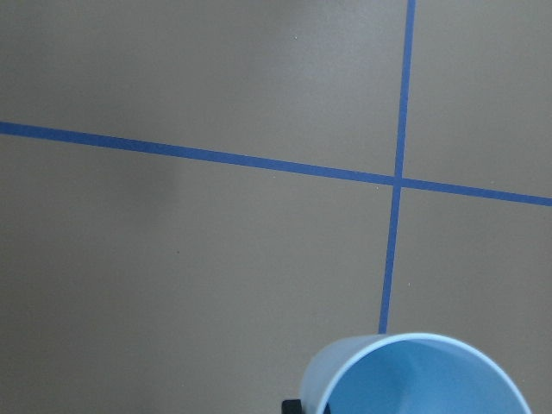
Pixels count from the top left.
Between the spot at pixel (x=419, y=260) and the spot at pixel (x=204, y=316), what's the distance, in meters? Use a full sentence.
Between the spot at pixel (x=419, y=260) and the spot at pixel (x=204, y=316), the distance is 0.244 m.
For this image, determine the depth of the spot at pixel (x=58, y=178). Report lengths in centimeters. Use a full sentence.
The distance from the camera to the spot at pixel (x=58, y=178) is 34.4 cm.
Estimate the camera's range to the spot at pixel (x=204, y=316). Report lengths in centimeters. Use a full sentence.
The camera is separated from the spot at pixel (x=204, y=316) by 38.1 cm.
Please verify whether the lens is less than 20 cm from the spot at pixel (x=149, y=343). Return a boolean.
False
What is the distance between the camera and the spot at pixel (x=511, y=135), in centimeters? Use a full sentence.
The camera is separated from the spot at pixel (x=511, y=135) by 48.4 cm.
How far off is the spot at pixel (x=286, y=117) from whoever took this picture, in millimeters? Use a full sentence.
The camera is separated from the spot at pixel (x=286, y=117) by 402 mm.
